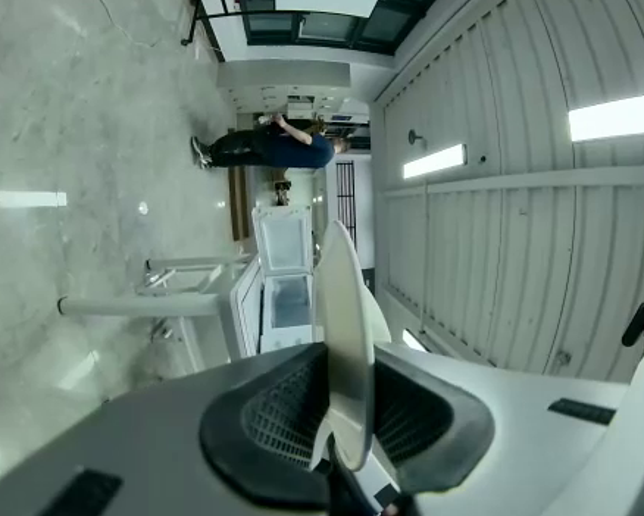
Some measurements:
which is nearer, pixel [531, 241] or pixel [337, 28] -> Pixel [531, 241]
which is nearer, pixel [425, 203] or pixel [478, 241] -> Pixel [478, 241]
which is nearer, pixel [394, 116] or pixel [484, 80] -> Pixel [484, 80]
